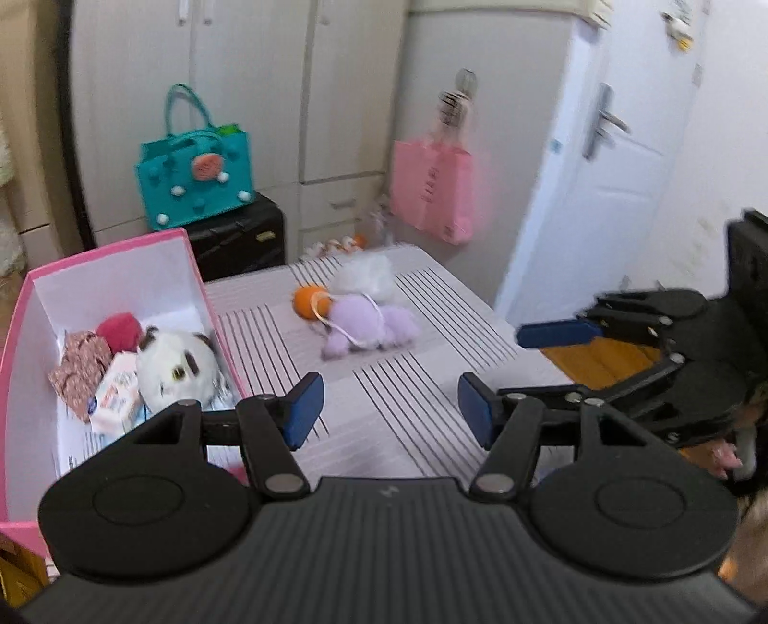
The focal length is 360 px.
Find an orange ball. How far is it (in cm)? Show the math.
Position in the image: (306, 299)
Edge pixels: (312, 285), (312, 320)
Size in the image = 320 - 285 = 35 px
Real size ~ 4.1 cm
Depth = focal length * real size / size in the image = 360 * 4.1 / 35 = 42.2 cm
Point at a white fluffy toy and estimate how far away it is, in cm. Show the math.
Position in the image: (365, 274)
Edge pixels: (337, 269), (395, 279)
Size in the image = sqrt((395 - 337)**2 + (279 - 269)**2) = 59 px
Real size ~ 7.1 cm
Depth = focal length * real size / size in the image = 360 * 7.1 / 59 = 43.3 cm
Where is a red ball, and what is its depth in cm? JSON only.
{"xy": [120, 329], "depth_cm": 30.2}
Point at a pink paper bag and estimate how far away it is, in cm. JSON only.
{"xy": [432, 187], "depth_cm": 103.5}
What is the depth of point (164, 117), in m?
0.747
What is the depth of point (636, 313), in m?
0.193
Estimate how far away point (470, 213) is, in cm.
99.3
